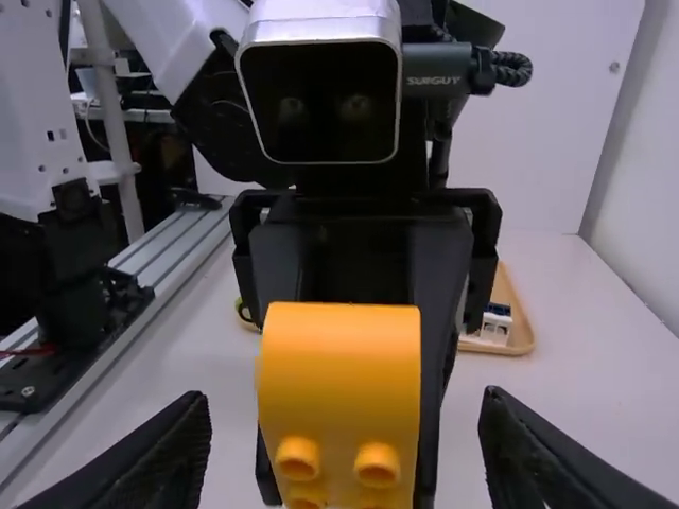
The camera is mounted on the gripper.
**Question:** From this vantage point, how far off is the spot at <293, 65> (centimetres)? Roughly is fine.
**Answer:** 11 cm

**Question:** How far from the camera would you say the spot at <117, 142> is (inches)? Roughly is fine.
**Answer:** 41 in

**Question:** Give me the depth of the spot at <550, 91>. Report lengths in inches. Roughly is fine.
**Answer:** 28 in

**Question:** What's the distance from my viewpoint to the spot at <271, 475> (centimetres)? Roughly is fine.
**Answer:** 9 cm

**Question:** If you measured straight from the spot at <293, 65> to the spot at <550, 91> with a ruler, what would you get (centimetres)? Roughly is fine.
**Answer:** 75 cm

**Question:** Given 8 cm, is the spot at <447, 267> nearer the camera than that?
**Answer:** no

